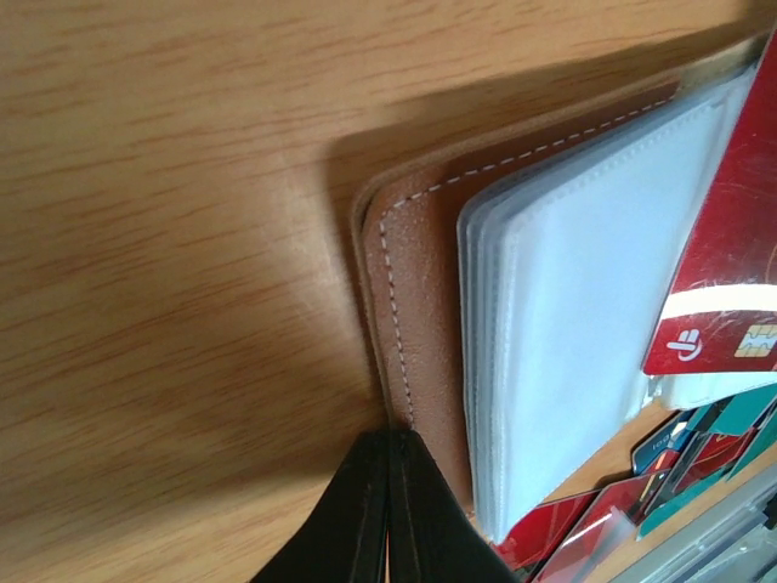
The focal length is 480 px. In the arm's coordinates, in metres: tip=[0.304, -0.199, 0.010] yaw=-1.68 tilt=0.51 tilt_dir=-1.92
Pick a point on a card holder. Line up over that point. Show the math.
Card holder: at (408, 207)
Spot straight below the gripper: (381, 446)
Gap right in the picture ≈ 0.002 m
Gap up in the picture ≈ 0.054 m
Picture right, in the arm's axes = (cos(yaw), sin(yaw)) = (cos(-1.68), sin(-1.68)) = (-0.109, -0.994)
Picture up, in the arm's axes = (-sin(yaw), cos(yaw)) = (0.994, -0.109)
Move = gap right × picture right + gap up × picture up = 0.002 × (-0.109, -0.994) + 0.054 × (0.994, -0.109) = (0.053, -0.008) m
Goal = tip + move = (0.304, -0.199) + (0.053, -0.008) = (0.357, -0.207) m
Length of the move = √(0.053² + (-0.008)²) = 0.054 m
Lined up before moving (within 0.02 m)? 0.054 ≥ 0.02, so no
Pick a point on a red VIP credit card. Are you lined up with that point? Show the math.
Red VIP credit card: at (719, 315)
Spot straight below the gripper: (381, 446)
Gap right in the picture ≈ 0.081 m
Gap up in the picture ≈ 0.016 m
Picture right, in the arm's axes = (cos(yaw), sin(yaw)) = (cos(-1.68), sin(-1.68)) = (-0.109, -0.994)
Picture up, in the arm's axes = (-sin(yaw), cos(yaw)) = (0.994, -0.109)
Move = gap right × picture right + gap up × picture up = 0.081 × (-0.109, -0.994) + 0.016 × (0.994, -0.109) = (0.007, -0.082) m
Goal = tip + move = (0.304, -0.199) + (0.007, -0.082) = (0.311, -0.281) m
Length of the move = √(0.007² + (-0.082)²) = 0.082 m
Lined up (within 0.02 m)? 0.082 ≥ 0.02, so no
